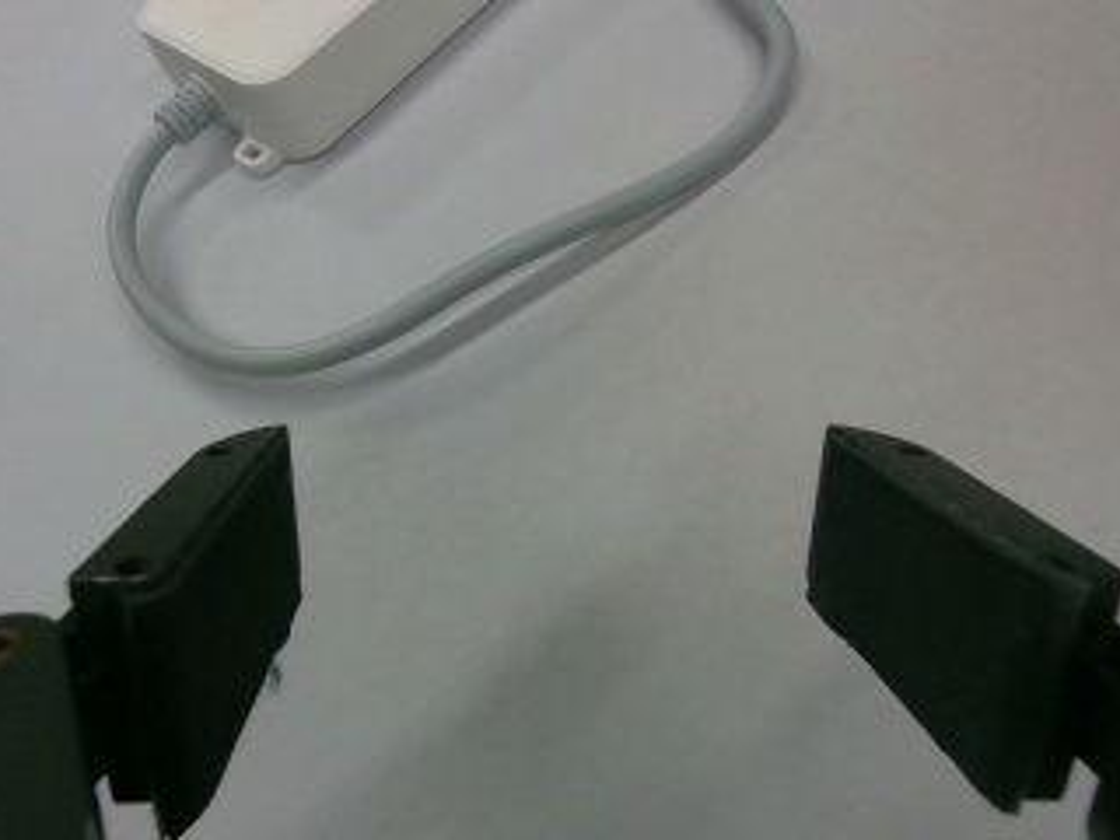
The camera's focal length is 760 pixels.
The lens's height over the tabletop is 6.0 inches.
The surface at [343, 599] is 0.0 inches above the tabletop.
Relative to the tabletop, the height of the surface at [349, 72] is 0.7 inches.
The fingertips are 1.9 inches off the tabletop.
